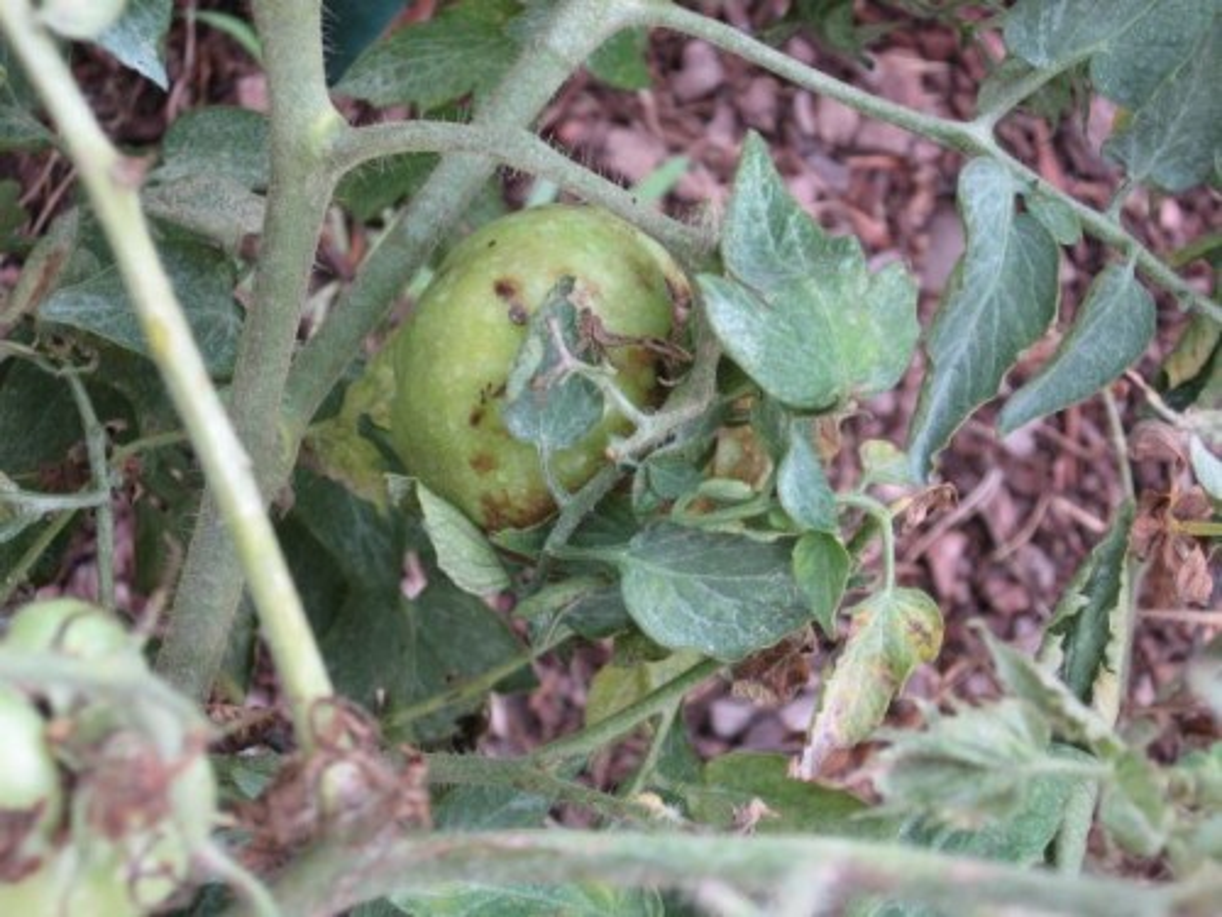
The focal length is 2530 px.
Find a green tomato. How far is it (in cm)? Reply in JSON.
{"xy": [492, 341], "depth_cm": 51.3}
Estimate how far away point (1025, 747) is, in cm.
39.5
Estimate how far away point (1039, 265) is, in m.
0.505
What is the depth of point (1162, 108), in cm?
53.7
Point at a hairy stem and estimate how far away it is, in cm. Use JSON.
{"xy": [519, 160], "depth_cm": 48.2}
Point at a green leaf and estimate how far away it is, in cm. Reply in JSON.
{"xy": [983, 309], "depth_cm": 50.2}
